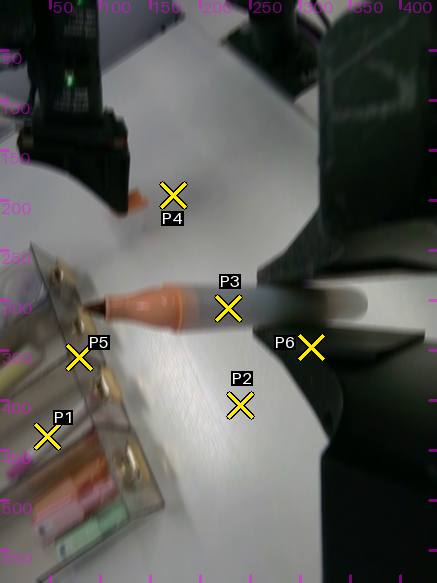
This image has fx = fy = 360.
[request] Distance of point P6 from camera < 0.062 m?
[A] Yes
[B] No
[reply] B
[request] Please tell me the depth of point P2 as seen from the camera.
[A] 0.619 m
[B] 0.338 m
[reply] B
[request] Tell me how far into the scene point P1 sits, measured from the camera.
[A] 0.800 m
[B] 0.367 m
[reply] B
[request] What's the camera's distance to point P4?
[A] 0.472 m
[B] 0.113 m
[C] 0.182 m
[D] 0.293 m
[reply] A
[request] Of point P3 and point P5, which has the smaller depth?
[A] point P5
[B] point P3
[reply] B
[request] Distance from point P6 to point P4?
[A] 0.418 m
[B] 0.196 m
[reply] A
